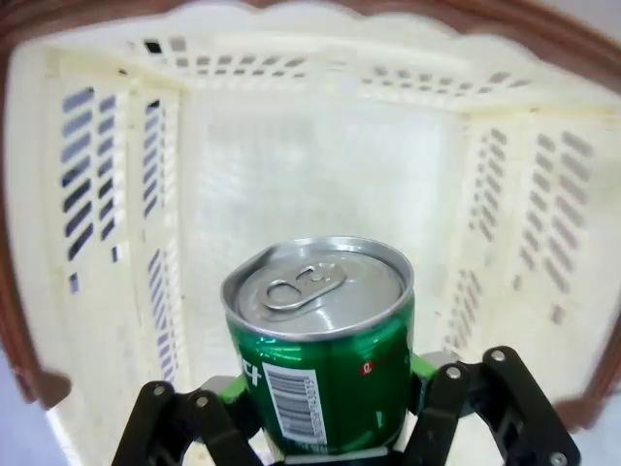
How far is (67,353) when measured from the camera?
0.408 feet

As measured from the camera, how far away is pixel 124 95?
16.4 cm

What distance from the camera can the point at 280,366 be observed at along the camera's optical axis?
9.1 centimetres

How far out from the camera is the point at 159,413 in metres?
0.09

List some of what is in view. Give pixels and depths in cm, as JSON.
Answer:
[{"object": "green drink can", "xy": [322, 354], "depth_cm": 8.8}]

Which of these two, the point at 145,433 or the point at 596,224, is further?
the point at 596,224

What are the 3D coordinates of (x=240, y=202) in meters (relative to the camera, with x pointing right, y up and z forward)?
(-0.059, 0.030, 0.283)

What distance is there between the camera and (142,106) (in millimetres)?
189

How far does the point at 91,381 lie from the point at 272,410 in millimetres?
111

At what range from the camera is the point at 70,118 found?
0.392 feet

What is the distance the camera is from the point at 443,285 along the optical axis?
296 millimetres

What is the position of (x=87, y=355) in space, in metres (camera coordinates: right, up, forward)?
(-0.111, -0.058, 0.143)

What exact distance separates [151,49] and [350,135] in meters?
0.18

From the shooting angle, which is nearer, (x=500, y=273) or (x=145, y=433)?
(x=145, y=433)

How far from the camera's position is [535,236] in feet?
0.56

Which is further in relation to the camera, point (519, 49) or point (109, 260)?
point (109, 260)

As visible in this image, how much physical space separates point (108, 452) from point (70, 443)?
40 mm

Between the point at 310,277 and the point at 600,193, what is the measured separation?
0.430 feet
